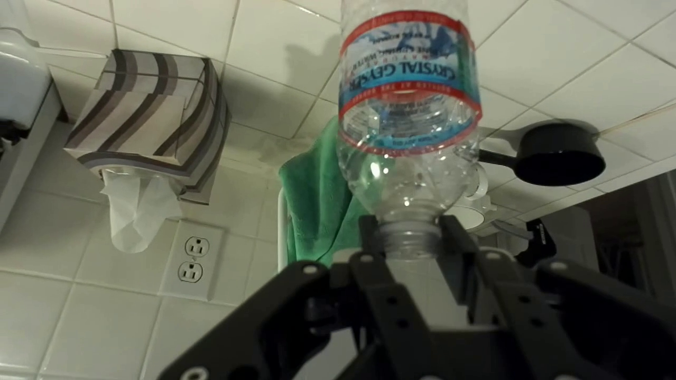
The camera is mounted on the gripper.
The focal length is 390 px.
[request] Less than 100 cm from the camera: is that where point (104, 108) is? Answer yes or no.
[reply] yes
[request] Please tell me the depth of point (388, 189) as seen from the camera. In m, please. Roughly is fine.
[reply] From the viewpoint of this photo, point (388, 189) is 0.15 m away.
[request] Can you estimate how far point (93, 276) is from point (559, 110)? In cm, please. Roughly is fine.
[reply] The vector from point (559, 110) to point (93, 276) has a length of 62 cm.
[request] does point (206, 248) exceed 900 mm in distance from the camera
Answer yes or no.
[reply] no
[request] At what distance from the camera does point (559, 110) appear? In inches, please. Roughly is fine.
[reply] Point (559, 110) is at a depth of 17 in.
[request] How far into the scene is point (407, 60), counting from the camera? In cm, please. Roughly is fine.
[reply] The camera is separated from point (407, 60) by 15 cm.
